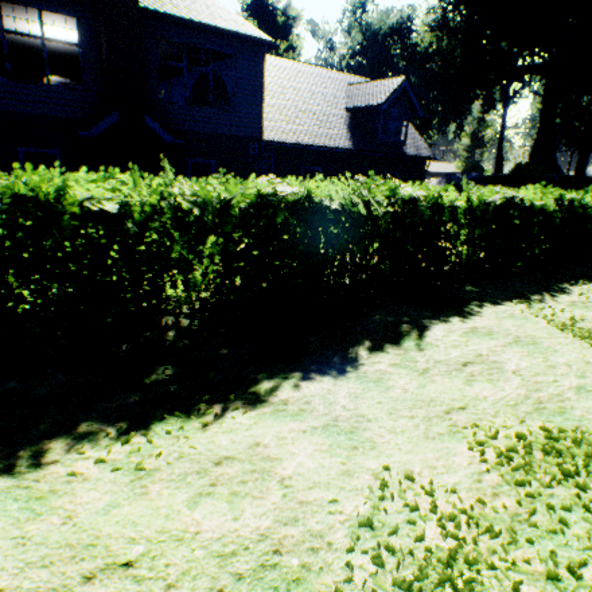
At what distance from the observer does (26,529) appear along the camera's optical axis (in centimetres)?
353

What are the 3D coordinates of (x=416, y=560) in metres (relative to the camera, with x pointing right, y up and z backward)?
(0.88, -1.91, -3.02)

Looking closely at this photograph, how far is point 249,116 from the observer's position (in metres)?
17.0

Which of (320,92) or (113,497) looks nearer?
(113,497)

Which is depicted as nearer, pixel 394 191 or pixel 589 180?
pixel 394 191

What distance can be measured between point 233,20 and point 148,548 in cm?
1746

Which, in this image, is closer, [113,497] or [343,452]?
[113,497]

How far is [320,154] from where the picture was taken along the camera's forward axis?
19.1m

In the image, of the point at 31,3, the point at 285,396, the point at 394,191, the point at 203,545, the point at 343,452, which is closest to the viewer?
the point at 203,545

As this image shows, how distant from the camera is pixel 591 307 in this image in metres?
9.41

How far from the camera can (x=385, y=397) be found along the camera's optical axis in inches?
220

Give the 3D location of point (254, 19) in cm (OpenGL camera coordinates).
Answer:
(-446, 3211, -5106)

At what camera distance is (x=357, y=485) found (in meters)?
3.85

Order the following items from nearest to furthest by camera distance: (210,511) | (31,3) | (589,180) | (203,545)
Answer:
(203,545) < (210,511) < (31,3) < (589,180)

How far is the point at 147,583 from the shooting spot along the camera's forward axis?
306 cm

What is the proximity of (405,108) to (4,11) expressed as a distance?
16.2m

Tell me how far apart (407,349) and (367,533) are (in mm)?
3941

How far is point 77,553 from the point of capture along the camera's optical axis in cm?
333

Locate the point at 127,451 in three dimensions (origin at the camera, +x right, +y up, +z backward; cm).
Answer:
(-167, -156, -448)

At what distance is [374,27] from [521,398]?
6637 centimetres

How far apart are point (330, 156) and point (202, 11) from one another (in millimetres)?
7202

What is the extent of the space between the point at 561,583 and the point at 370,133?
829 inches

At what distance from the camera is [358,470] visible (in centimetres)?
408
